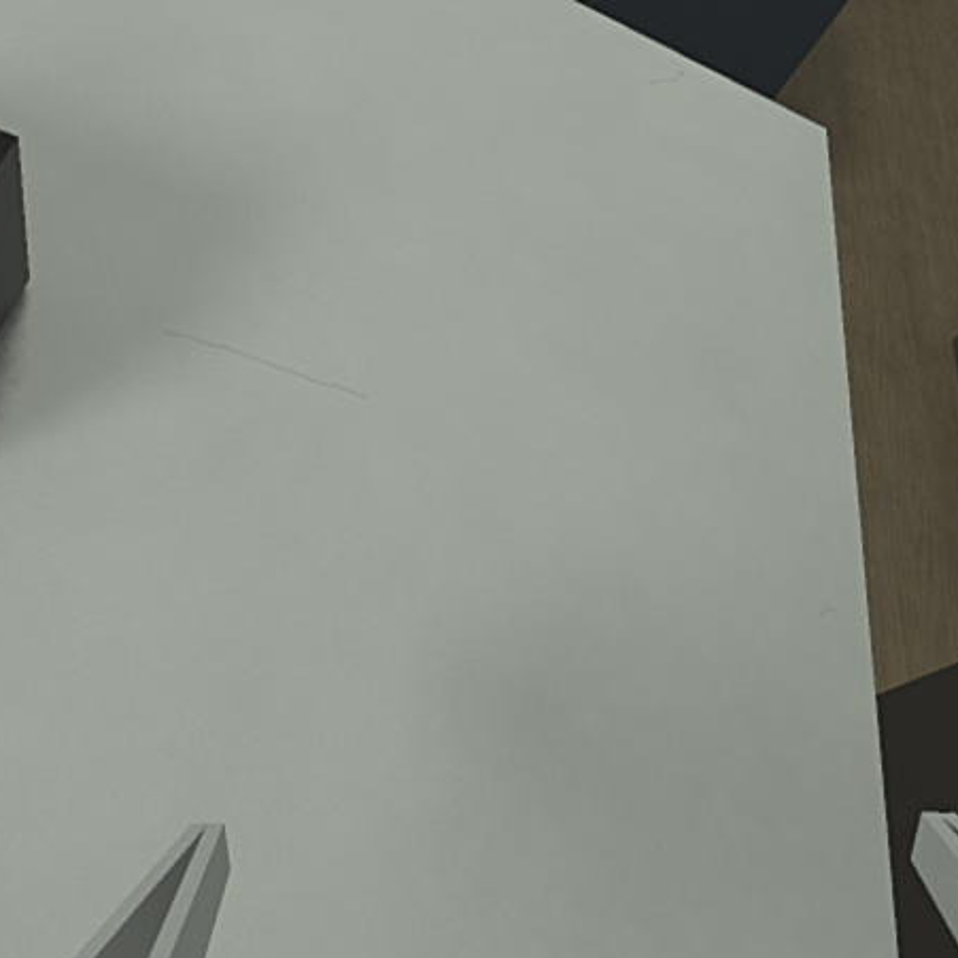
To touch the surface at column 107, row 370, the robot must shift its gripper 6.9 centimetres left, 3.0 centimetres up and 7.4 centimetres forward.
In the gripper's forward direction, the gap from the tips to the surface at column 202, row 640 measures 4.4 centimetres.
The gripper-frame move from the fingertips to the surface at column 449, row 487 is 1.3 centimetres left, 0.7 centimetres up and 7.9 centimetres forward.
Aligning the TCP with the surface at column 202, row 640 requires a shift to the left.
